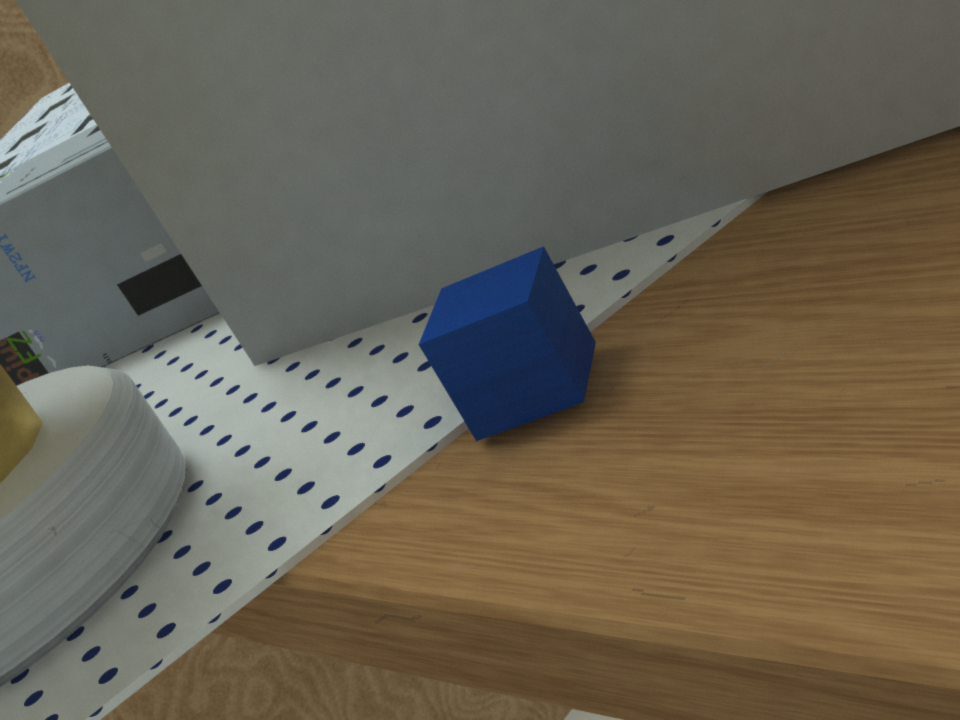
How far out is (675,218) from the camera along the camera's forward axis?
41.0 centimetres

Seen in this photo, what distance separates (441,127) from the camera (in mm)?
415

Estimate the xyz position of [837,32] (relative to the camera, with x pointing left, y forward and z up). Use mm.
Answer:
(-88, 369, 81)

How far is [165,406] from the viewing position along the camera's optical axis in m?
0.492

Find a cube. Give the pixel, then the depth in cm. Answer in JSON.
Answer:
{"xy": [509, 345], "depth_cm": 34.2}

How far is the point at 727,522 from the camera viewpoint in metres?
0.280

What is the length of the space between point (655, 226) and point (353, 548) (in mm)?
130

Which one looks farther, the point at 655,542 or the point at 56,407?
the point at 56,407

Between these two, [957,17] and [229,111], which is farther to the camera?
[229,111]

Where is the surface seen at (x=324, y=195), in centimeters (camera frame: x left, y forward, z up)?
(4.6, 43.9, 4.8)

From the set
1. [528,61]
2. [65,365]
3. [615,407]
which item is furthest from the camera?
[65,365]

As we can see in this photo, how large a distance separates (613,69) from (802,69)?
0.159 ft

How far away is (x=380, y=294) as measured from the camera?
0.452 m

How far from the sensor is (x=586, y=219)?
16.45 inches

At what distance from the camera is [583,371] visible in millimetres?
353

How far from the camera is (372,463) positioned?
0.375 m

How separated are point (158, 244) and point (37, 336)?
65mm

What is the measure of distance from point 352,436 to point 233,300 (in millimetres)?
95
